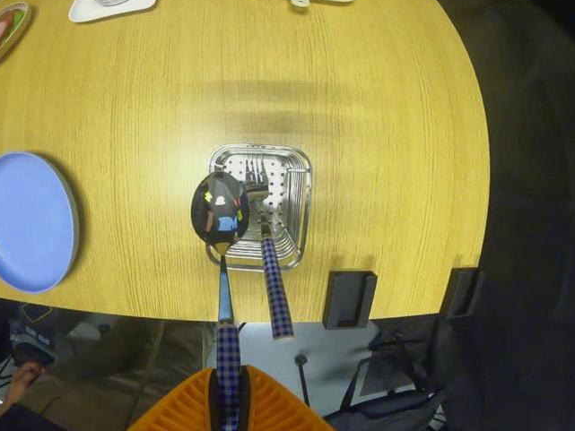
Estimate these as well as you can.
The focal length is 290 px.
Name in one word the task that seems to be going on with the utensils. sorting
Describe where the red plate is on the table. The plate at the left edge of the table is blue, not red.
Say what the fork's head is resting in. a silver metal tray
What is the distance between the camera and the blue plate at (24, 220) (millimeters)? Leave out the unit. 277
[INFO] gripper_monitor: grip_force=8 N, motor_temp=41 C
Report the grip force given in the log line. 8 N
